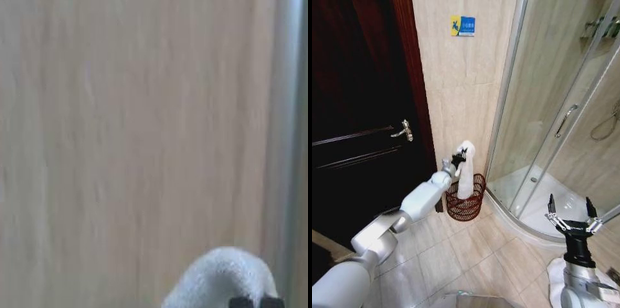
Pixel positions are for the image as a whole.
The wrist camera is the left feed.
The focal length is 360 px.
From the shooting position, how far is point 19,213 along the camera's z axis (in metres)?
0.263

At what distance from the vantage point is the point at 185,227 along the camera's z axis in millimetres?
376

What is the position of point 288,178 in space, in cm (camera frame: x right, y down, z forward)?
(20.0, 2.6, 51.1)

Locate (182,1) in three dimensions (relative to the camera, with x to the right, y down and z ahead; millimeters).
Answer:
(29, -111, 363)

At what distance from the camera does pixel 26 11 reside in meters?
0.263

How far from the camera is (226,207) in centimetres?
42.7

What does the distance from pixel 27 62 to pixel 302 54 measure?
0.394m

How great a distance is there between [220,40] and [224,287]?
267 mm

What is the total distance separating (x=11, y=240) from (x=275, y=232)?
1.228 ft

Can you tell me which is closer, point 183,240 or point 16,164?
point 16,164

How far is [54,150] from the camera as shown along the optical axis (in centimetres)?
27.9

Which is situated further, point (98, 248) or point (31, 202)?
point (98, 248)

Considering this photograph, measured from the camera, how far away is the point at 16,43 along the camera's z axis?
259 mm

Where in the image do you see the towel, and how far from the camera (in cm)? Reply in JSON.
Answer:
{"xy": [210, 278], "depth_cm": 19.3}

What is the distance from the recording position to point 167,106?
353 mm

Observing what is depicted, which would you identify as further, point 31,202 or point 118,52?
point 118,52

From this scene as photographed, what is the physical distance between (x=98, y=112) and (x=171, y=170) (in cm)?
9.0

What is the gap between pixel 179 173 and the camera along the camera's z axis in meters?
0.368
